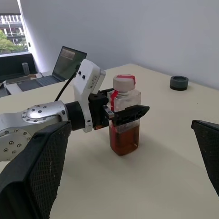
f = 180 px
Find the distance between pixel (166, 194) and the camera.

28.2 cm

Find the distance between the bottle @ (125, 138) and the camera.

33.7 cm

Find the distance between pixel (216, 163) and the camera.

7.8 cm

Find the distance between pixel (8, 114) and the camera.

25.0 cm

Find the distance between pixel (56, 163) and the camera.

7.8 cm

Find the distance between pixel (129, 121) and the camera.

31.4 cm

